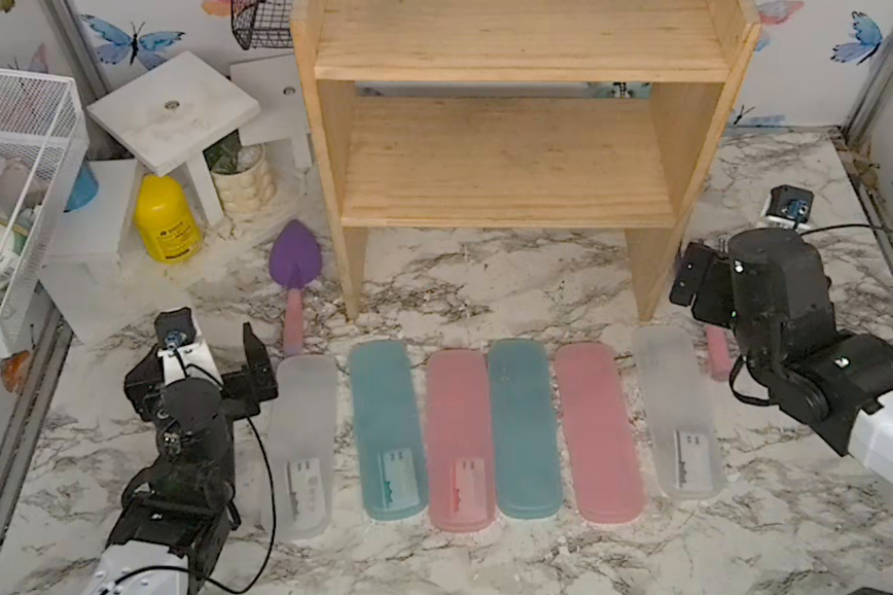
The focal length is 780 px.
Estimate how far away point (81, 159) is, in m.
0.833
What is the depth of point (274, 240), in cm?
109.7
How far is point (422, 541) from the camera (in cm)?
84.8
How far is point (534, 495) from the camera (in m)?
0.868
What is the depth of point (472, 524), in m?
0.855
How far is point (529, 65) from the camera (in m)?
0.695
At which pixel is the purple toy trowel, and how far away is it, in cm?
(296, 259), 108.8 cm
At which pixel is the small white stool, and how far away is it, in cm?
(170, 116), 94.2 cm
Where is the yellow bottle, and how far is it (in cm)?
(166, 220), 99.4 cm
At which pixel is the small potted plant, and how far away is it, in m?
(242, 174), 1.067 m
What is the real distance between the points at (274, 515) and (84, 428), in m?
0.332
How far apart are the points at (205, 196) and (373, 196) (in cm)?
30.7
